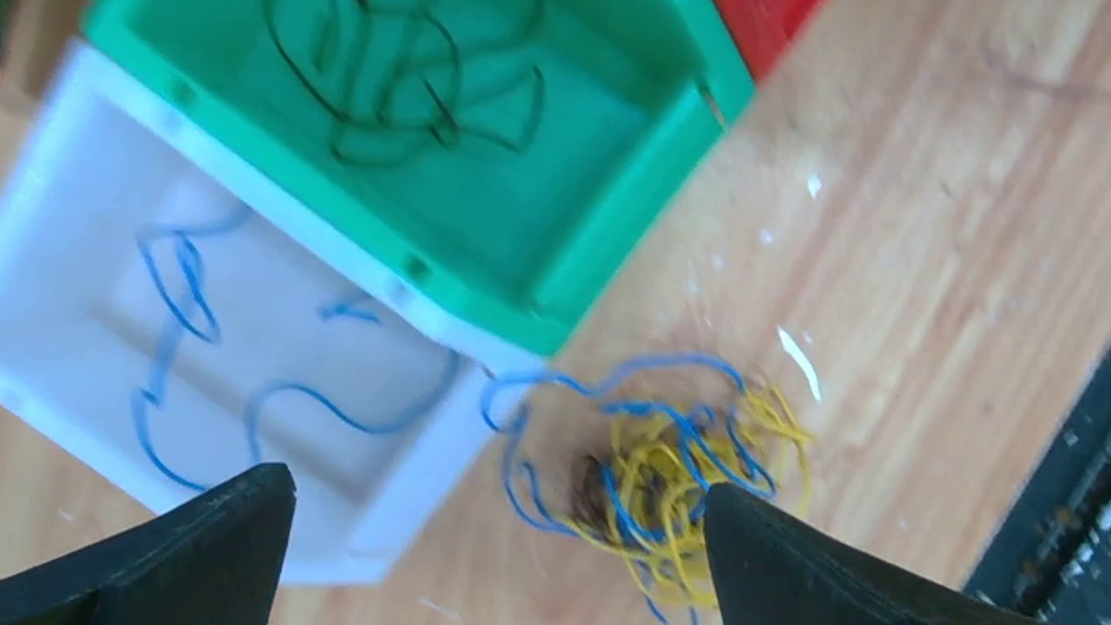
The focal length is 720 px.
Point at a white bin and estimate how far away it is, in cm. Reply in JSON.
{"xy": [57, 327], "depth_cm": 28.6}
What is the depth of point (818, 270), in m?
0.291
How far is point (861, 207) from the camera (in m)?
0.285
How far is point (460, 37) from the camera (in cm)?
27.7
